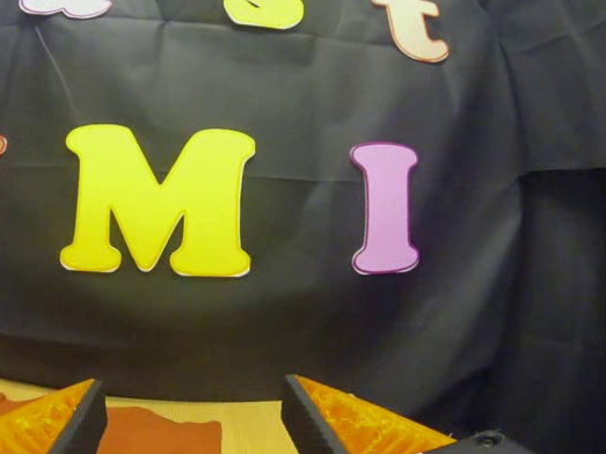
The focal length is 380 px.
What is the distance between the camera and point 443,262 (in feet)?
2.848

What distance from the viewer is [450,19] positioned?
34.24 inches

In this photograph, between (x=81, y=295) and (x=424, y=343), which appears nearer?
(x=81, y=295)

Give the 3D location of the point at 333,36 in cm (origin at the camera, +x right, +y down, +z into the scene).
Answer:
(10.5, -51.5, 80.0)

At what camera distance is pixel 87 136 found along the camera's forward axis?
630 mm

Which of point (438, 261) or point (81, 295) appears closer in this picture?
point (81, 295)

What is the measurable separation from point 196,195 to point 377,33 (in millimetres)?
648

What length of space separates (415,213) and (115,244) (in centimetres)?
65.6

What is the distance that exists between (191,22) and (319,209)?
1.818 feet

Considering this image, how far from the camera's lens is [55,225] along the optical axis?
0.617 meters

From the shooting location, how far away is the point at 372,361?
839mm

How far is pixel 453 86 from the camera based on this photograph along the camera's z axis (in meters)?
0.856

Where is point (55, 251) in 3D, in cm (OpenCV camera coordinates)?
(-48.7, 6.1, 61.8)

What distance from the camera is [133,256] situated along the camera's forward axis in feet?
2.194

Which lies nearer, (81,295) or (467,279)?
(81,295)

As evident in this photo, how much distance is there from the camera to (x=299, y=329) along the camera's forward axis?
78.2cm

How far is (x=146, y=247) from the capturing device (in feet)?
2.214

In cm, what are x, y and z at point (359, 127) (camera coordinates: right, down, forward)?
(13.5, -24.4, 79.9)

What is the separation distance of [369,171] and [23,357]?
0.900 meters

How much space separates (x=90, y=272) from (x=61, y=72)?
1.638 ft

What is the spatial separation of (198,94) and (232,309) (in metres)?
0.509
